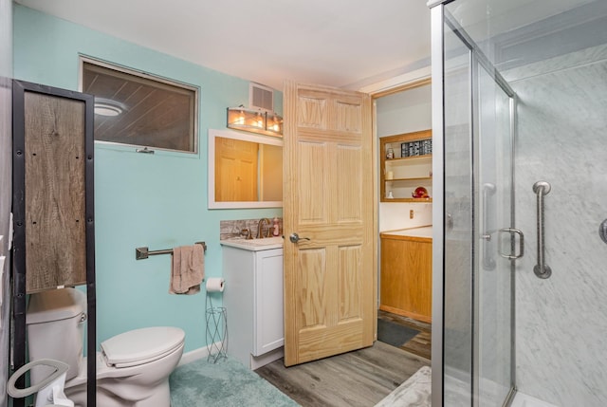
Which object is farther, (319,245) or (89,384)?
(319,245)

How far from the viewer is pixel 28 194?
1195mm

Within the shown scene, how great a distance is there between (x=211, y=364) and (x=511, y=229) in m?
2.23

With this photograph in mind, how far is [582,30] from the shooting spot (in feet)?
5.08

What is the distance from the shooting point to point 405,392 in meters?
1.91

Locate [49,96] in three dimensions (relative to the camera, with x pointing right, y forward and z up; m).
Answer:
(-1.04, 1.25, 0.44)

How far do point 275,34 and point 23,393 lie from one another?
210 centimetres

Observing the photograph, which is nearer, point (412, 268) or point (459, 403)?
point (459, 403)

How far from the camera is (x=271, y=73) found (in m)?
2.52

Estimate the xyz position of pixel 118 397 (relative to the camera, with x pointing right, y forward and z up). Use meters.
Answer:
(-0.99, 1.63, -1.03)

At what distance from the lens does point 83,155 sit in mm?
1318

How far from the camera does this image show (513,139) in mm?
1784

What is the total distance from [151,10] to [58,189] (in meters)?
1.14

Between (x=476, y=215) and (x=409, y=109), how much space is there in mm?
2528

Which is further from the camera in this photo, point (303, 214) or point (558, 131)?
point (303, 214)

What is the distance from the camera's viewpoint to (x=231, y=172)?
258cm

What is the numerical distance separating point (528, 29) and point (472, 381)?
1741mm

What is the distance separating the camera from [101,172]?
1.92 metres

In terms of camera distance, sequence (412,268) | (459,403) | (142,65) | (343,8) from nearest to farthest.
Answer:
1. (459,403)
2. (343,8)
3. (142,65)
4. (412,268)

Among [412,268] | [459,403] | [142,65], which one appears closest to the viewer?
[459,403]

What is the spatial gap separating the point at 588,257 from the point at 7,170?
8.78ft

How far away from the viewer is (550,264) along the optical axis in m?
1.79

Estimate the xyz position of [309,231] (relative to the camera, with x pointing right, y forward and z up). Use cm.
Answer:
(5, 233, -22)
